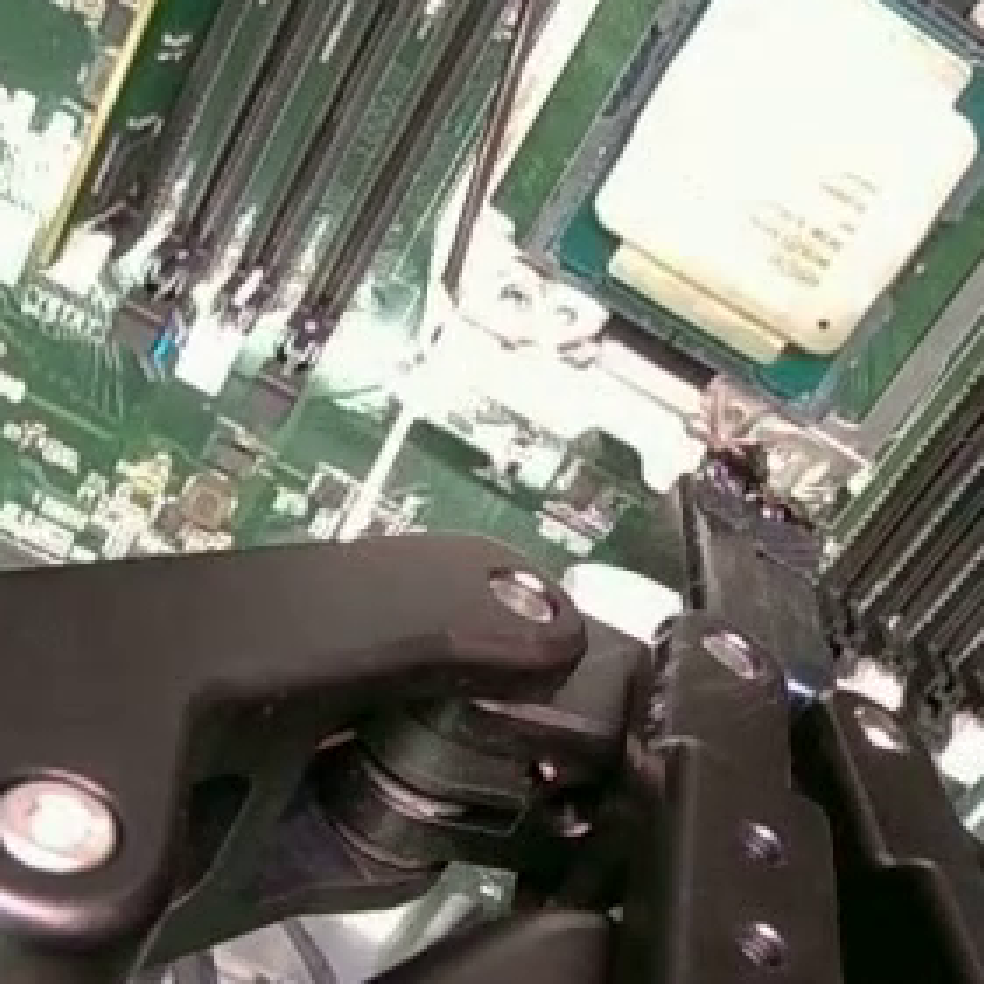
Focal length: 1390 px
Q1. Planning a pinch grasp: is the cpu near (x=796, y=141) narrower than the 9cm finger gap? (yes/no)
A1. Yes.

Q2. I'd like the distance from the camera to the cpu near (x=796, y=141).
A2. Approximately 18.8cm.

